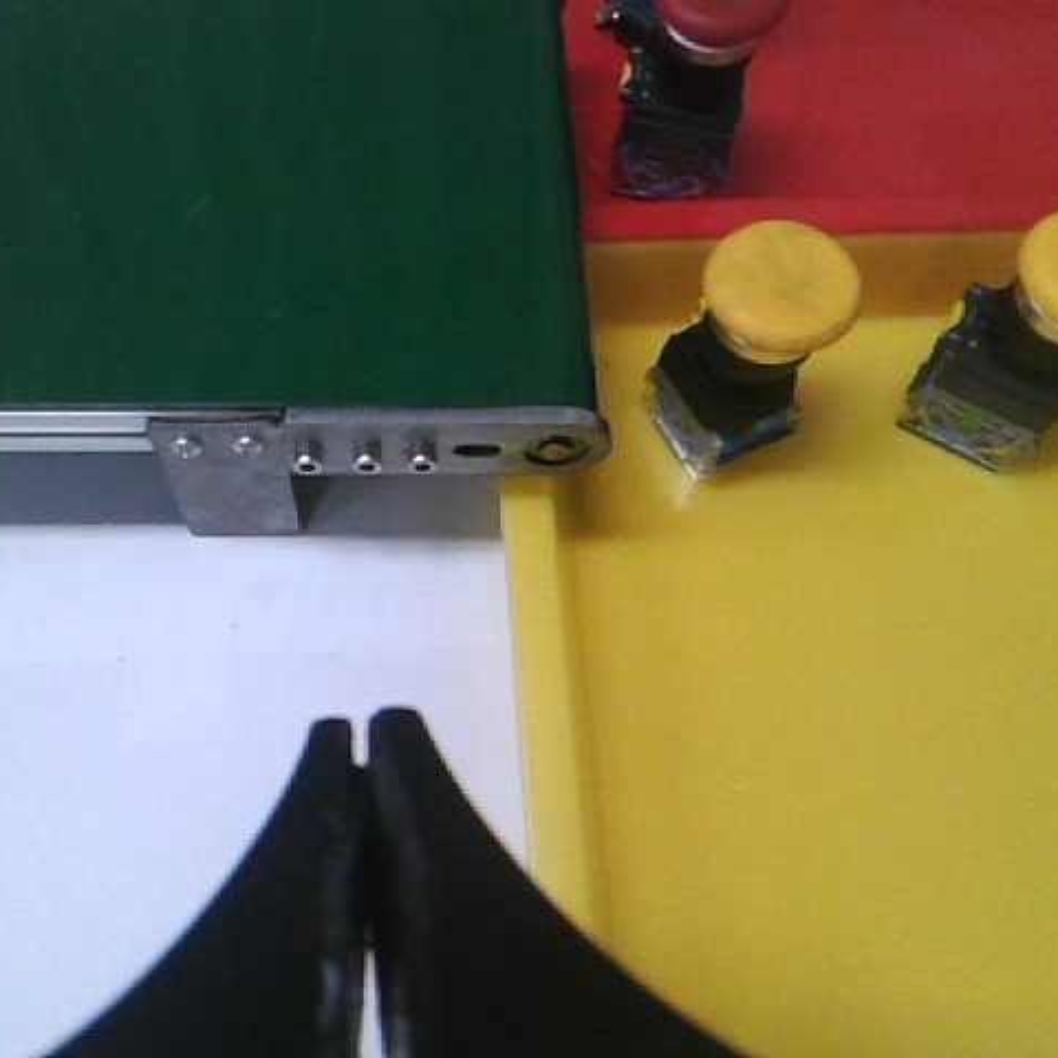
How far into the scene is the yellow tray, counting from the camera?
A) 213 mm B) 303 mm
B
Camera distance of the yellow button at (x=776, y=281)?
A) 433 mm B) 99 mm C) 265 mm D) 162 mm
C
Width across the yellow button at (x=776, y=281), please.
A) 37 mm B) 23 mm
A
